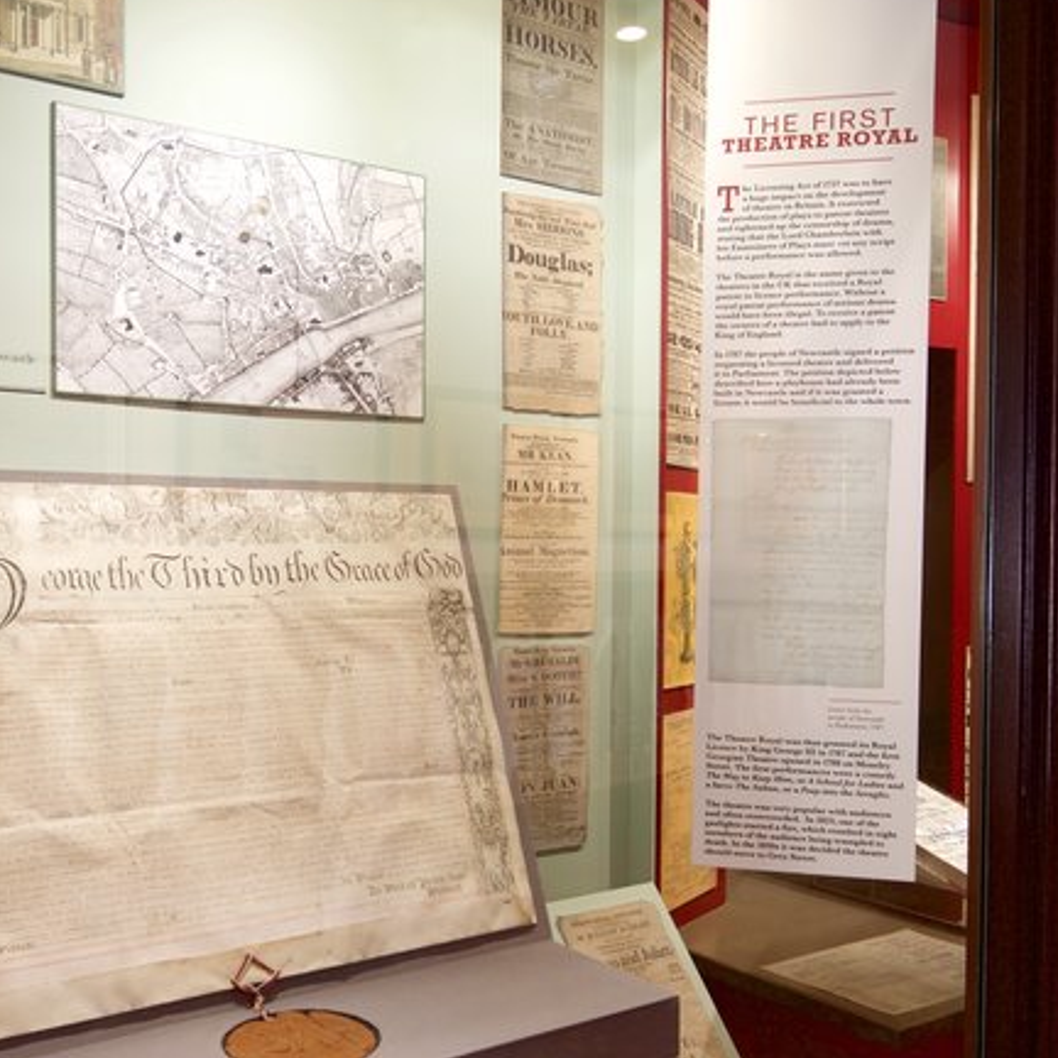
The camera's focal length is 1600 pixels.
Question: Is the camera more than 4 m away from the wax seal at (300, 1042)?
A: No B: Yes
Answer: A: No

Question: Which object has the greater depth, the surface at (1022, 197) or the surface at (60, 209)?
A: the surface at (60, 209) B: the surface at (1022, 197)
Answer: B: the surface at (1022, 197)

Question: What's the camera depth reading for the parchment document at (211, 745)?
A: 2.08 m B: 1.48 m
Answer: A: 2.08 m

